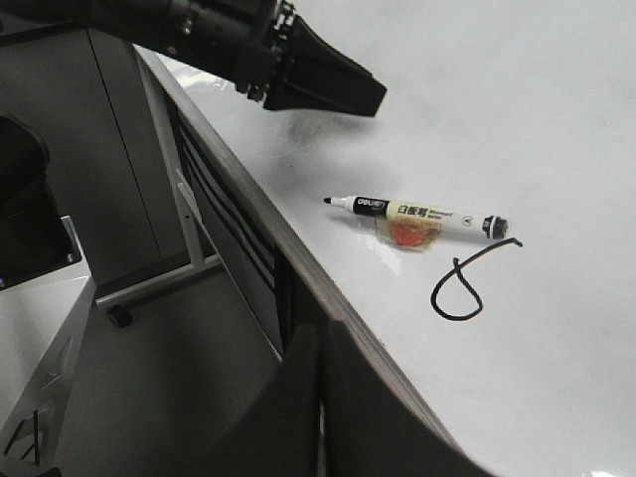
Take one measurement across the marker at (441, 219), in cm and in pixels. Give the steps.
Physical size ≈ 14.3 cm
Endpoints: (324, 201), (506, 229)
Size in the image = √((506 - 324)² + (229 - 201)²) = 184 px
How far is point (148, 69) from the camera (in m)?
0.69
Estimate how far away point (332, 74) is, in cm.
31.1
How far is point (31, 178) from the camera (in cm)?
47.2
